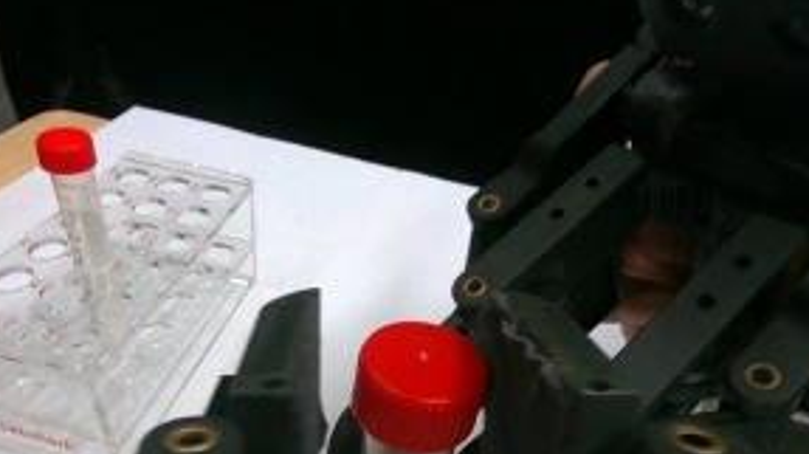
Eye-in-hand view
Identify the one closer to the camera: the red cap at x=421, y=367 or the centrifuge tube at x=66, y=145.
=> red cap
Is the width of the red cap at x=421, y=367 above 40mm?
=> No
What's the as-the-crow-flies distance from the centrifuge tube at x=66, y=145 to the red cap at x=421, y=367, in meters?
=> 0.196
